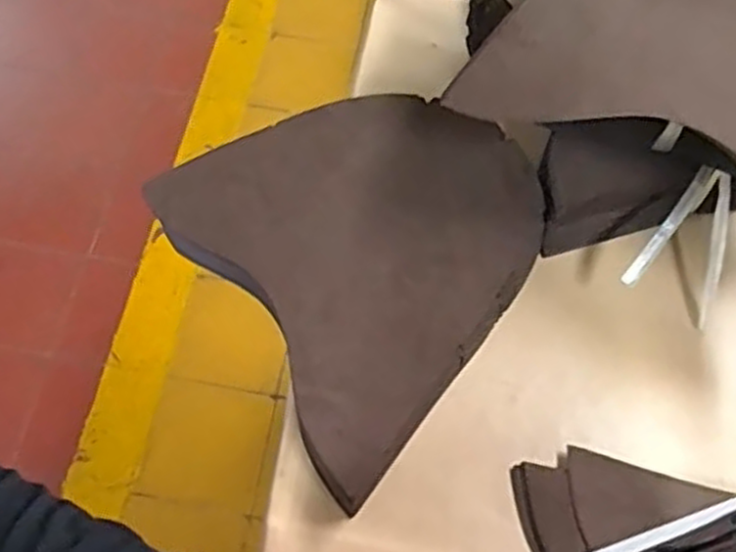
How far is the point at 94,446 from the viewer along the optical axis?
1.146 metres

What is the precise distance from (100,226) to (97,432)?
37.9 centimetres

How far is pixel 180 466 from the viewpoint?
46.17 inches

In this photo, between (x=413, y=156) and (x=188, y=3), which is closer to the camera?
(x=413, y=156)

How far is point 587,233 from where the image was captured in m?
0.521

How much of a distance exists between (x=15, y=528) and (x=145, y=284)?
0.933 m

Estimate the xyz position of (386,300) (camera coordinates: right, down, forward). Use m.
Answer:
(0.011, 0.016, 0.465)

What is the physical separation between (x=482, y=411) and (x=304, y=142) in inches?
8.32

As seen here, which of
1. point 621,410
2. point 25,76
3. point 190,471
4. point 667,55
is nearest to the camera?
point 667,55

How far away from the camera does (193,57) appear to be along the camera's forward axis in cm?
145.9

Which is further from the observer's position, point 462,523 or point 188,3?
point 188,3

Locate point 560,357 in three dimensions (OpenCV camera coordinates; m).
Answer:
(0.127, 0.054, 0.501)

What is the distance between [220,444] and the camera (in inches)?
47.20

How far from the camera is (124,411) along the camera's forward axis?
118.0cm

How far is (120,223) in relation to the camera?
131.9 centimetres

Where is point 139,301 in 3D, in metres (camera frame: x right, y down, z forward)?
(-0.391, 0.044, 1.255)

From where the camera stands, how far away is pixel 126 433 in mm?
1169

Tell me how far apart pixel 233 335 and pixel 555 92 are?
0.924 m

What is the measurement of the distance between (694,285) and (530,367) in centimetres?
12.6

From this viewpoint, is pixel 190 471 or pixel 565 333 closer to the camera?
pixel 565 333

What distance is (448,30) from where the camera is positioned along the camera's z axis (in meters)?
0.613

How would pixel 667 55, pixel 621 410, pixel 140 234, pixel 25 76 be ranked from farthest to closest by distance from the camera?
pixel 25 76, pixel 140 234, pixel 621 410, pixel 667 55

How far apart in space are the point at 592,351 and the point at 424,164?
0.549 ft
